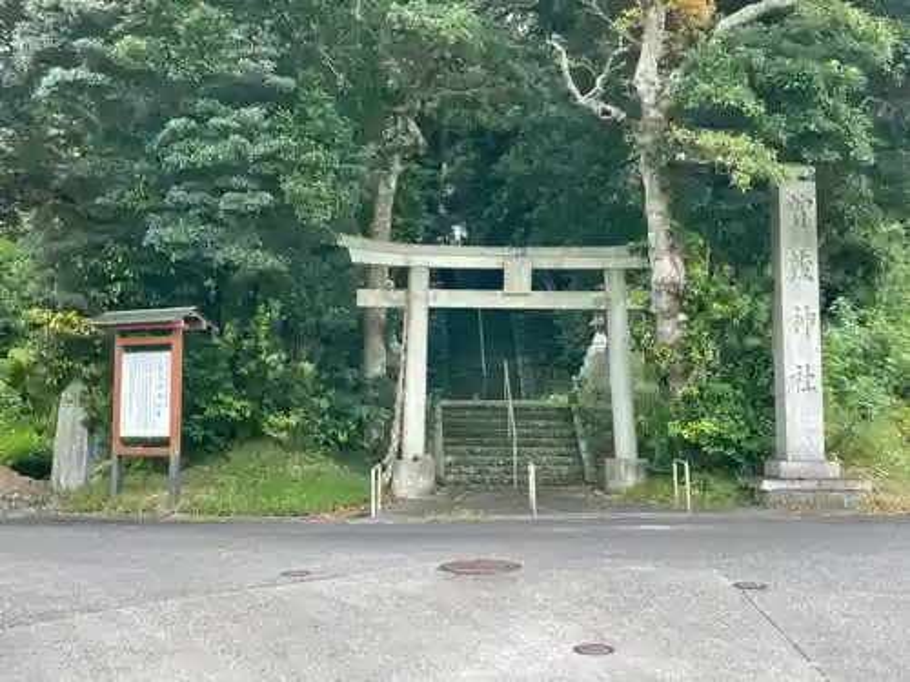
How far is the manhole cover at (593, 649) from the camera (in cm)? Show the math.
Endpoints: (573, 648), (614, 648)
Actual span ≈ 24.7 cm
Span in pixels = 614 − 573 = 41 px
Focal length ≈ 960 px
Depth = focal length × actual span ÷ span in pixels = 960 × 24.7 ÷ 41 = 578.3 cm
